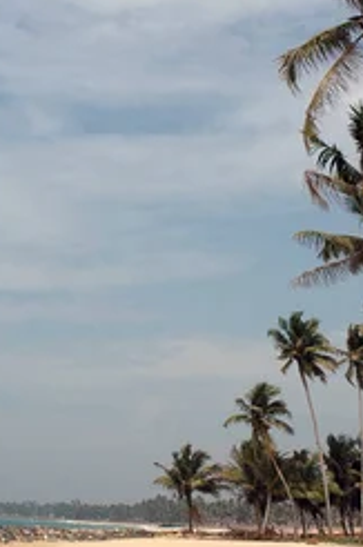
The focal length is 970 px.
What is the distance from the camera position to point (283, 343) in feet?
198

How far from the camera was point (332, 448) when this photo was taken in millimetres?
74328

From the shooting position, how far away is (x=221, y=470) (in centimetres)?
7604

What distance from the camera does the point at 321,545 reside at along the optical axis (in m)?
49.5

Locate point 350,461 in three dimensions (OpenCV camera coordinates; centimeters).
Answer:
(1273, 1410, 7312)

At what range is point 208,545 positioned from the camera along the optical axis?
46450mm

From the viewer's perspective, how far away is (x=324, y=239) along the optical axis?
34.6 m

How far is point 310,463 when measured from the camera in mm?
77044

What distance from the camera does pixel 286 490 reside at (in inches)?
2727

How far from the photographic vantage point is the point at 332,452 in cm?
7434
